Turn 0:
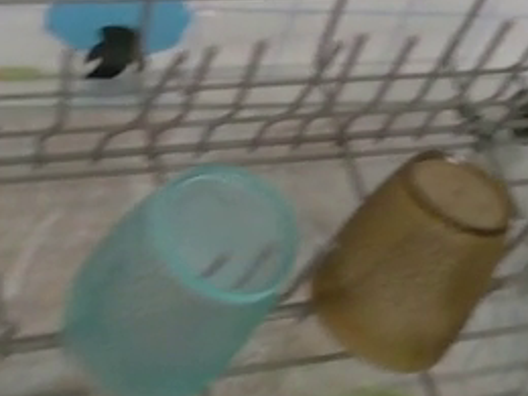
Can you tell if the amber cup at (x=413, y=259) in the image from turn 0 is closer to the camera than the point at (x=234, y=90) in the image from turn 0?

Yes.

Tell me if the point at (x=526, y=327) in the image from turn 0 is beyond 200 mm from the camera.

Yes.

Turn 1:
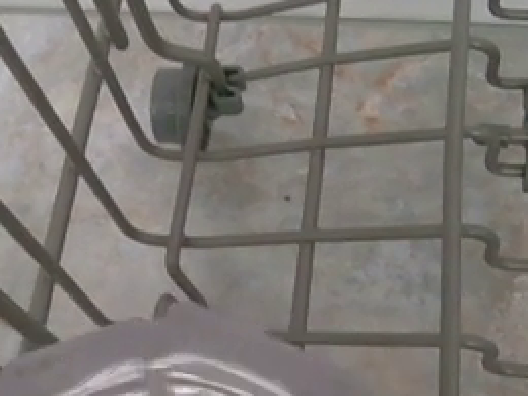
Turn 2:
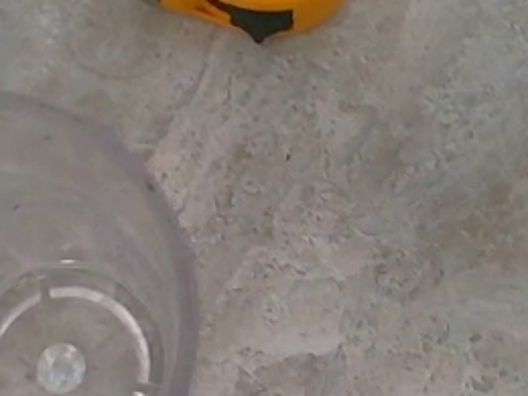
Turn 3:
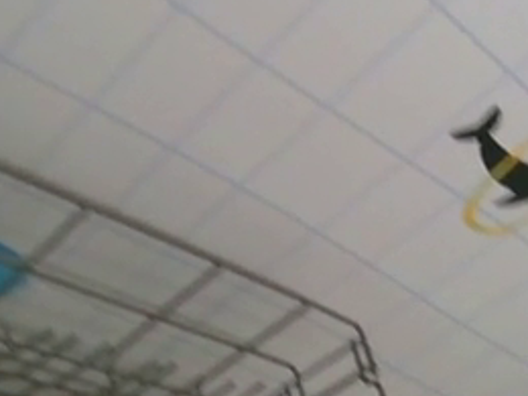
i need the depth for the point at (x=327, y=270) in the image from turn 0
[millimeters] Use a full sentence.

The distance between the lens and the point at (x=327, y=270) in the image from turn 0 is 360 mm.

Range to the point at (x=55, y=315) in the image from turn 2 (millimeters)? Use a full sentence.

The point at (x=55, y=315) in the image from turn 2 appears at a camera distance of 217 mm.

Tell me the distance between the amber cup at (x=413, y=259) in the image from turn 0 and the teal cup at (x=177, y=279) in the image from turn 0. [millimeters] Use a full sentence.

The distance separating the amber cup at (x=413, y=259) in the image from turn 0 and the teal cup at (x=177, y=279) in the image from turn 0 is roughly 109 mm.

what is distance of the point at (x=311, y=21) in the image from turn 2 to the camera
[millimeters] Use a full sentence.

Looking through the camera, the point at (x=311, y=21) in the image from turn 2 is about 238 mm away.

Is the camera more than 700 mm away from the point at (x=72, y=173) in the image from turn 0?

No.

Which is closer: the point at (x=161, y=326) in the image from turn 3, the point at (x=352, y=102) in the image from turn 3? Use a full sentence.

Between the point at (x=161, y=326) in the image from turn 3 and the point at (x=352, y=102) in the image from turn 3, the lens is nearest to the point at (x=352, y=102) in the image from turn 3.

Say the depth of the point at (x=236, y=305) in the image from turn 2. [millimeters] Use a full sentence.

Looking through the camera, the point at (x=236, y=305) in the image from turn 2 is about 219 mm away.

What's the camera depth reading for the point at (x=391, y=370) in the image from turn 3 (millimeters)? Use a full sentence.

The point at (x=391, y=370) in the image from turn 3 is at a depth of 760 mm.

